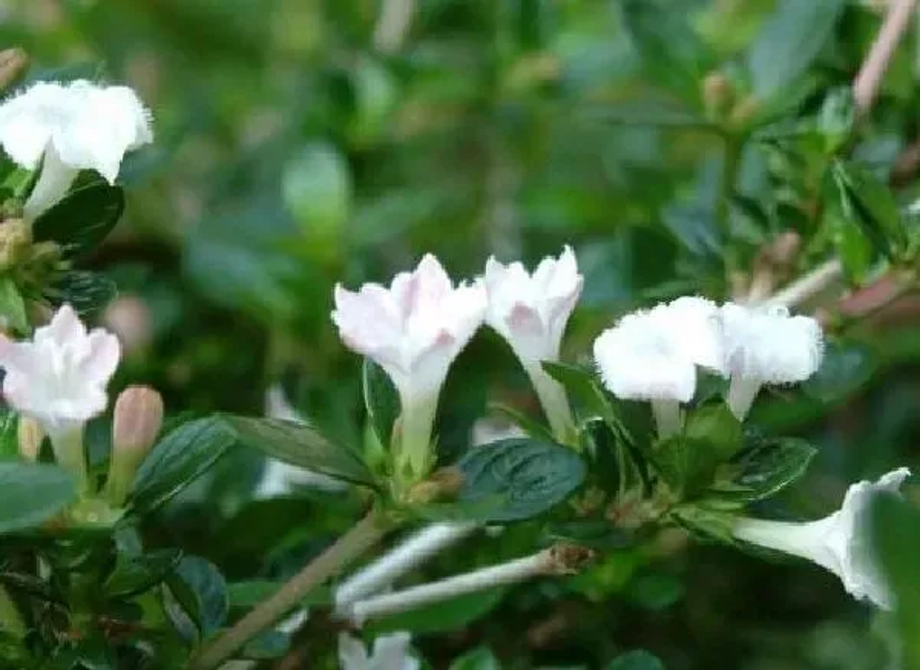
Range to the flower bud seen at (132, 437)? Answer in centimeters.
14.4 centimeters
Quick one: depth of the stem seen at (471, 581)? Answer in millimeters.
162 millimeters
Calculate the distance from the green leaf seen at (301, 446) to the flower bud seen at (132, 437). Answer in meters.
0.011 meters
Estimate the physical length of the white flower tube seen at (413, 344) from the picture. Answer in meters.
0.014 meters
